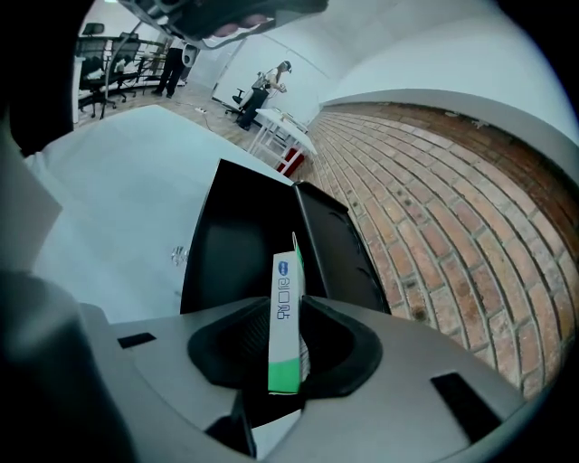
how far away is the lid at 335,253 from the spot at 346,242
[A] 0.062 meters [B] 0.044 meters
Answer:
B
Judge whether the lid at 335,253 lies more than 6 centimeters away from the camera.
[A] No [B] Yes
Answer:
B
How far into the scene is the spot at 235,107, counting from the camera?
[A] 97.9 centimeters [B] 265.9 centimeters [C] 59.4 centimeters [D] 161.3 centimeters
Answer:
B
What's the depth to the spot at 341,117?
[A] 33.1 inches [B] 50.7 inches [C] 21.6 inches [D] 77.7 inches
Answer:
B
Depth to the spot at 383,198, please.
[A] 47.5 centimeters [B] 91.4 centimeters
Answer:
A
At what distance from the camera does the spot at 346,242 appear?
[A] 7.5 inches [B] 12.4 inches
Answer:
A
